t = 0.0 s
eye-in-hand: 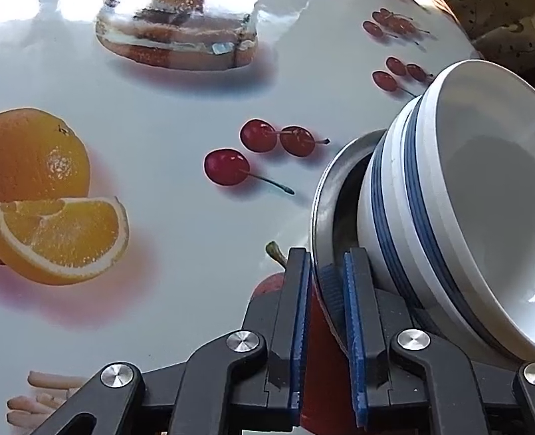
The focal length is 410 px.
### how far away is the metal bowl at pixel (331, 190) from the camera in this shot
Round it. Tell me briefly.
0.14 metres or so.

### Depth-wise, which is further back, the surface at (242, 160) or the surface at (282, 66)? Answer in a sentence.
The surface at (282, 66) sits farther back.

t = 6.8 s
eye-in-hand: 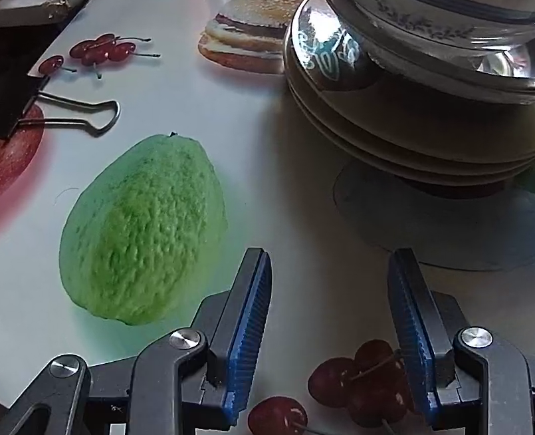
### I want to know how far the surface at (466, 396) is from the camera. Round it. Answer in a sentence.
The camera is 0.07 metres from the surface at (466, 396).

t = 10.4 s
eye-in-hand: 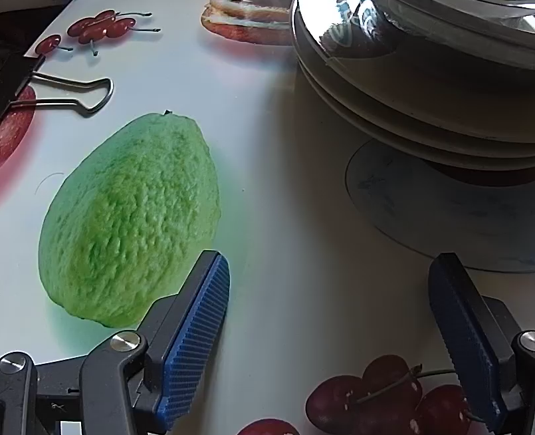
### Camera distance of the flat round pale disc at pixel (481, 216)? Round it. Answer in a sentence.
It's roughly 0.13 metres from the lens.

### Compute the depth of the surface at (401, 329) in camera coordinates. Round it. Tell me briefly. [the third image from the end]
Close to 0.08 metres.

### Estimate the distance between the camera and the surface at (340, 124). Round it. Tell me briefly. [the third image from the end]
Roughly 0.22 metres from the viewpoint.

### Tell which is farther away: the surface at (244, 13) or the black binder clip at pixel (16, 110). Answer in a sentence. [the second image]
I think the surface at (244, 13).

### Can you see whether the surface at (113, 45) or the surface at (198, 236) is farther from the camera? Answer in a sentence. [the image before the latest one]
The surface at (113, 45) is the farther one.

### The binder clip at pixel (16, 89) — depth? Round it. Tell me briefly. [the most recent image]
Roughly 0.19 metres.

